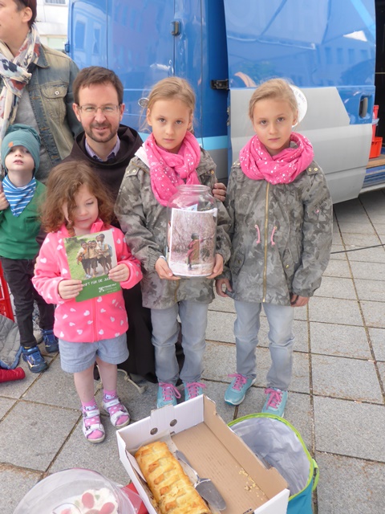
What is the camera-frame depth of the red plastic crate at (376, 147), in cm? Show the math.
Edge pixels: (377, 136), (374, 158)
True size across the line of sight ≈ 33.0 cm
Size in the image = √((377 − 374)² + (158 − 136)²) = 22 px
Focal length ≈ 420 px
Depth = focal length × true size / size in the image = 420 × 33.0 / 22 = 630.0 cm
